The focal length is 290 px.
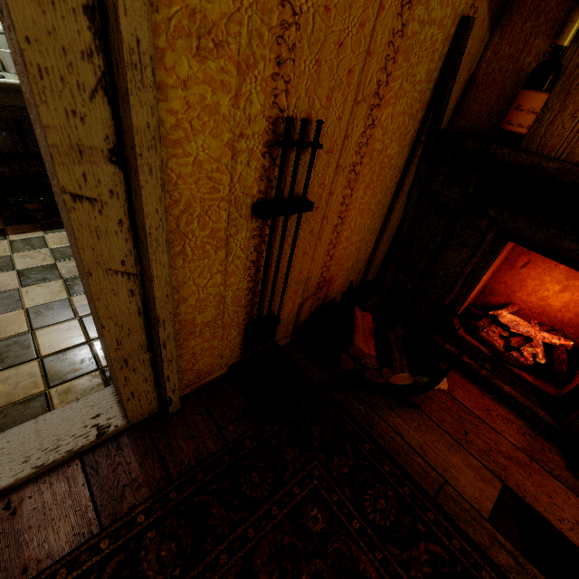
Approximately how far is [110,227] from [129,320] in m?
0.33

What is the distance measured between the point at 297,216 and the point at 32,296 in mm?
1681

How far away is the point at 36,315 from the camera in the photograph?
63.7 inches

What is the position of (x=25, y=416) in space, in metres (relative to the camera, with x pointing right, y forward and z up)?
(-1.10, 1.21, -0.53)

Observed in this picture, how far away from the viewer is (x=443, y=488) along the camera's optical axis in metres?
1.28

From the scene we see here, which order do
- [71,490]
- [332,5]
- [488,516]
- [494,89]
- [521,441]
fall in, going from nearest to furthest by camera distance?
1. [332,5]
2. [71,490]
3. [488,516]
4. [494,89]
5. [521,441]

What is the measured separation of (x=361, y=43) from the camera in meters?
0.93

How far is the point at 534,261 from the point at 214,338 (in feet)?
6.75

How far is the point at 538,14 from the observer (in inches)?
48.8

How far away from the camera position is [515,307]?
198 centimetres

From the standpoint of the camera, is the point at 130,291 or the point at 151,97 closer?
the point at 151,97

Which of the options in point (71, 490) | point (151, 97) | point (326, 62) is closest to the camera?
point (151, 97)

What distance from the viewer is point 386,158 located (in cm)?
138

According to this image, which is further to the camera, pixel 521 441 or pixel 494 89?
pixel 521 441

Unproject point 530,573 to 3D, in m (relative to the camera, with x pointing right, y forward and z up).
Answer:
(0.91, 1.10, -1.07)

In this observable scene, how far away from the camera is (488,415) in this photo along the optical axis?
1636 mm

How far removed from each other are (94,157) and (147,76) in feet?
0.68

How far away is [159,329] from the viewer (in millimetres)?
993

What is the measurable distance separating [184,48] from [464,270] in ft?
5.54

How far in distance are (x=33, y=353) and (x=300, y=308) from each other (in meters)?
1.37

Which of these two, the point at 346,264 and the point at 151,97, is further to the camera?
the point at 346,264

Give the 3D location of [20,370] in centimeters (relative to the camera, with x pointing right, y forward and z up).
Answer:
(-126, 136, -38)

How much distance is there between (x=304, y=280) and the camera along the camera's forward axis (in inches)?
60.0
